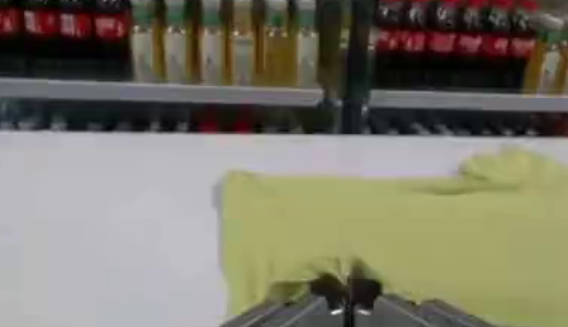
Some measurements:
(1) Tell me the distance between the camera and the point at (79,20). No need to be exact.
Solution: 1081 mm.
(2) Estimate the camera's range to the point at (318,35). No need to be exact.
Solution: 1177 mm.
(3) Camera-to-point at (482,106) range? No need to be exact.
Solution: 1200 mm.
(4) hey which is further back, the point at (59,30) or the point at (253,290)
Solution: The point at (59,30).
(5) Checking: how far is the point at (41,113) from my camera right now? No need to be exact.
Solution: 1296 mm.
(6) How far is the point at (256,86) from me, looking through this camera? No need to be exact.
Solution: 1145 mm.
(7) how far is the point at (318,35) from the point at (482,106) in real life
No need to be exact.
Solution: 440 mm.
